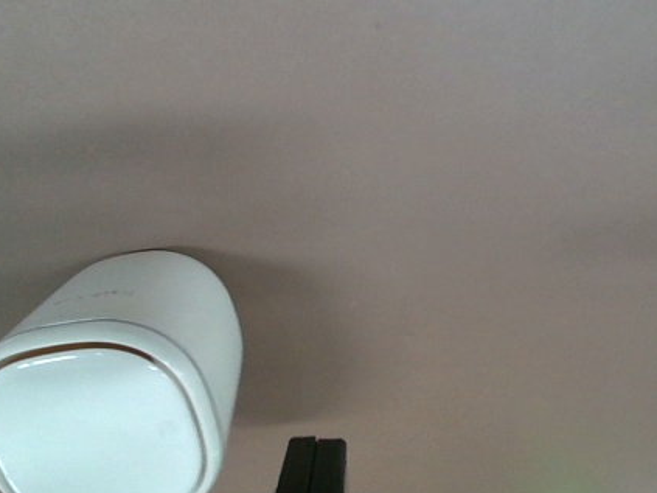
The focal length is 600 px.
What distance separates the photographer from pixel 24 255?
0.431 meters

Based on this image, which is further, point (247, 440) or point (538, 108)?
point (247, 440)

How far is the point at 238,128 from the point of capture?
0.397 meters

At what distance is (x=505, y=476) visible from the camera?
0.502 metres

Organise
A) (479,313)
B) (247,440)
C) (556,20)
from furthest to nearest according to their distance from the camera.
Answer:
(247,440), (479,313), (556,20)

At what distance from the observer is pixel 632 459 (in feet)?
1.626

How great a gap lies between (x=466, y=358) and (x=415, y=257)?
0.096 m

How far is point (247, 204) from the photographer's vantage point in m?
0.416

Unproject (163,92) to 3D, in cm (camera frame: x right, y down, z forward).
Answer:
(-10.5, -9.8, 38.9)

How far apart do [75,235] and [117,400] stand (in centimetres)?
15.9

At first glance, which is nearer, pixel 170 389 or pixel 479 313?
pixel 170 389

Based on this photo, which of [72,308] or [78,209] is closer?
[72,308]

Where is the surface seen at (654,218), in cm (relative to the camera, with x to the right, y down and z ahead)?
(23.4, -2.0, 41.6)

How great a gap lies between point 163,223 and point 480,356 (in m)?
0.256

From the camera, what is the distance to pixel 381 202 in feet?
1.360

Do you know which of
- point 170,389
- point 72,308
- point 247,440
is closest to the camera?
point 170,389

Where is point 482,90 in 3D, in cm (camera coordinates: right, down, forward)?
(10.0, -10.1, 38.6)

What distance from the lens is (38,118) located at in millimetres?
396

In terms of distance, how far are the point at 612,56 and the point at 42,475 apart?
1.385 feet

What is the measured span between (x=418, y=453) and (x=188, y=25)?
36.8cm

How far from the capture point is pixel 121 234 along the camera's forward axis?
42.4 cm

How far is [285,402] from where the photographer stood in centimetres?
47.5

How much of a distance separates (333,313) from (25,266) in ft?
0.727
